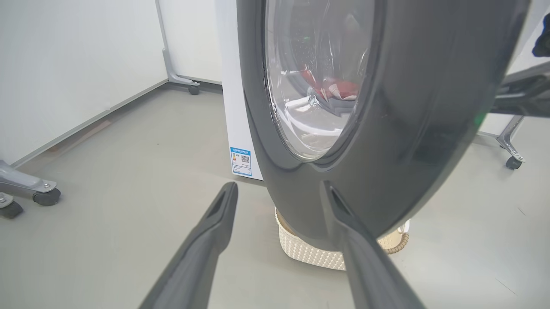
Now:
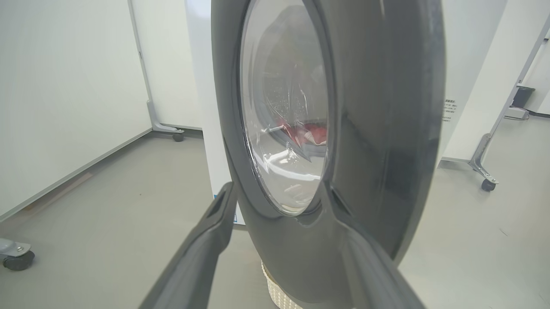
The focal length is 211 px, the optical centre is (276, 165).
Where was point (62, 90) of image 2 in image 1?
[78, 31]
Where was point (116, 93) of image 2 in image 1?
[131, 38]
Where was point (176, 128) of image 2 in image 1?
[192, 81]
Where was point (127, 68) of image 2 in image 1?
[142, 11]
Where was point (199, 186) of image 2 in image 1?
[214, 140]
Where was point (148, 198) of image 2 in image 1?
[165, 147]
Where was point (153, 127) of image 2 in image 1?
[169, 78]
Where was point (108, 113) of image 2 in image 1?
[124, 59]
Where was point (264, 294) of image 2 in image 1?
[275, 245]
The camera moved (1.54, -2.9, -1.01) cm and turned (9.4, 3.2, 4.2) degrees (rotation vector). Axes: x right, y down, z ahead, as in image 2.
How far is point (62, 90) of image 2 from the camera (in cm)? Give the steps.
Same point in image 1: (78, 31)
Lens distortion: too large to triangulate
Depth by eye: about 71.8 cm
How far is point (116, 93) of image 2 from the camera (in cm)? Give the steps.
Same point in image 1: (131, 38)
Lens distortion: too large to triangulate
Depth by eye: about 93.5 cm
